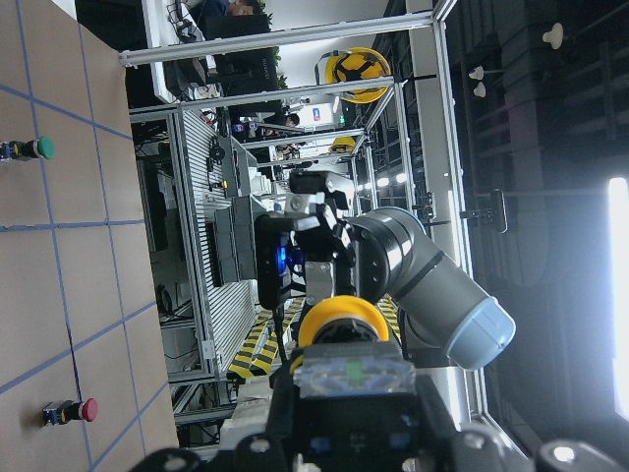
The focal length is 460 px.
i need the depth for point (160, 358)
roughly 133.8 centimeters

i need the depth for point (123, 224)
roughly 119.6 centimeters

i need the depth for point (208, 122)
roughly 244.2 centimeters

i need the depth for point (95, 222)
roughly 104.1 centimeters

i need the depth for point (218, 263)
roughly 223.9 centimeters

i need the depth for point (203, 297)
roughly 199.9 centimeters

